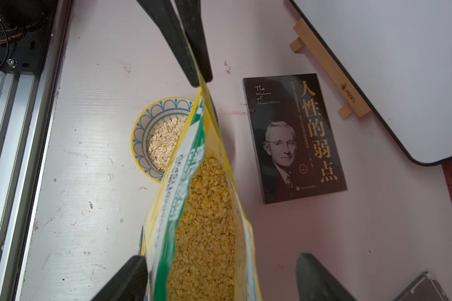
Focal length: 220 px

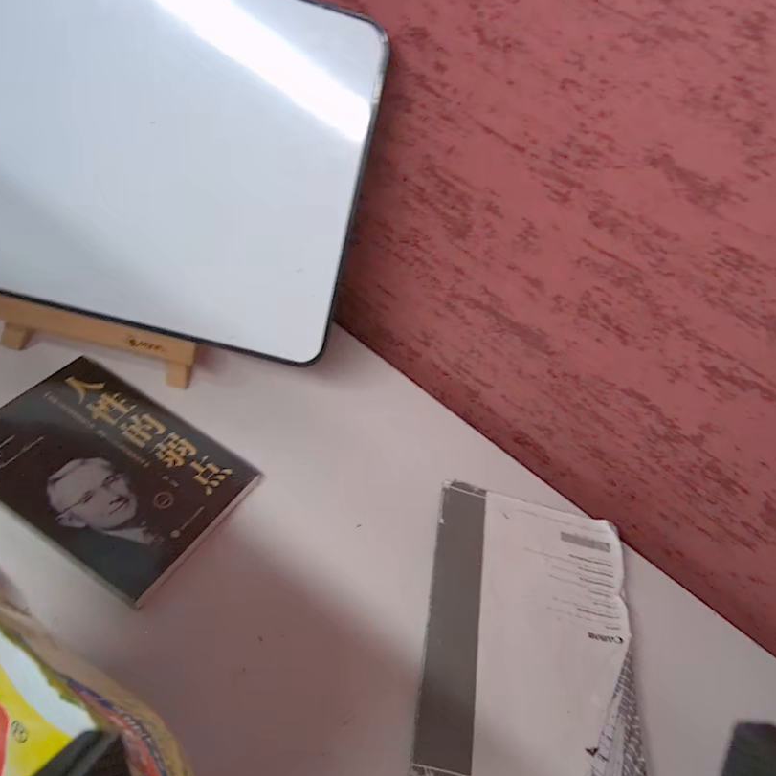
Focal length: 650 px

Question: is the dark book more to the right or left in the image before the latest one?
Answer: Right

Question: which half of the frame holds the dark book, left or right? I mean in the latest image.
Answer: Left

